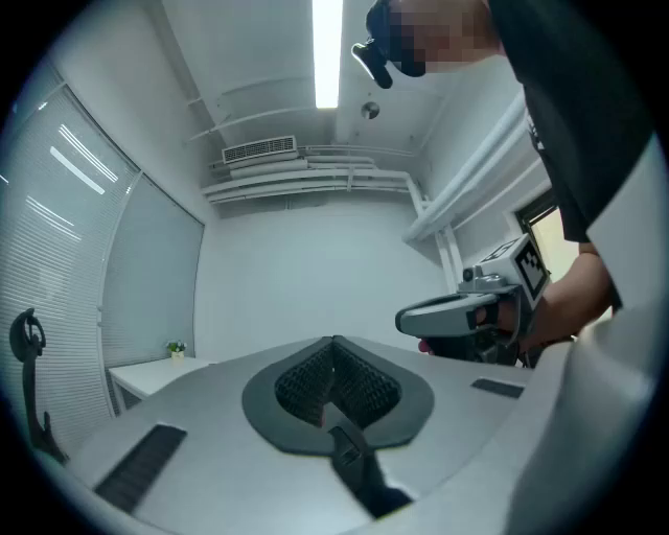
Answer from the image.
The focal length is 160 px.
3D distance between the surface at (237,184) and the surface at (336,306) (meters): 1.88
the surface at (251,153) to the surface at (394,242) dist (meters): 2.07
distance camera to the surface at (250,316) (meters): 1.67
the surface at (433,212) depth (from camera) (meters): 1.51
which nearer the surface at (336,306) or the surface at (394,242): surface at (336,306)
more remote of the surface at (251,153) and the surface at (237,184): surface at (237,184)
